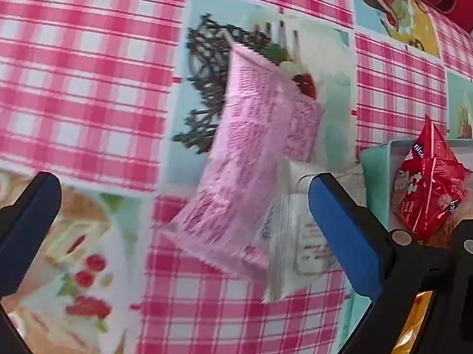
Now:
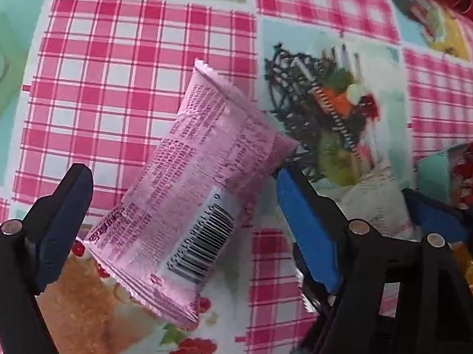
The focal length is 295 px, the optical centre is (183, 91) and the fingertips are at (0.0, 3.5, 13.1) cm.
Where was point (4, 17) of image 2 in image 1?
out of view
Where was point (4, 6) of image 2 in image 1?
out of view
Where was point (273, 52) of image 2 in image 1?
[199, 22]
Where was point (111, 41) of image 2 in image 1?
[47, 5]
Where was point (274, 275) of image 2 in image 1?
[175, 246]
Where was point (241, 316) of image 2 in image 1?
[137, 283]
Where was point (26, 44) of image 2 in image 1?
out of view
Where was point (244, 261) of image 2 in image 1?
[143, 226]
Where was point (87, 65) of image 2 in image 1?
[24, 26]
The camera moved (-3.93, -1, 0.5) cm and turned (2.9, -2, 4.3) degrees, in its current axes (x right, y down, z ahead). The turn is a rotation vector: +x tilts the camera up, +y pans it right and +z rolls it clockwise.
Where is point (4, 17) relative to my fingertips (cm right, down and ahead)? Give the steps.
Match in image 1: out of view, so can't triangulate
Depth ≈ 15.4 cm
Right of the camera ≈ -11.1 cm
Down from the camera ≈ -4.5 cm
From the fingertips = (right, down, depth) - fingertips = (-11.1, -4.5, 15.4) - (0.0, 3.5, 13.1) = (-11.1, -8.0, 2.3) cm
If I closed now, would that point be between the fingertips? no
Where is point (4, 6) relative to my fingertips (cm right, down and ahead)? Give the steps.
Match in image 1: out of view, so can't triangulate
Depth ≈ 15.6 cm
Right of the camera ≈ -11.3 cm
Down from the camera ≈ -5.4 cm
From the fingertips = (right, down, depth) - fingertips = (-11.3, -5.4, 15.6) - (0.0, 3.5, 13.1) = (-11.3, -8.9, 2.5) cm
If I closed now, would that point be between the fingertips? no
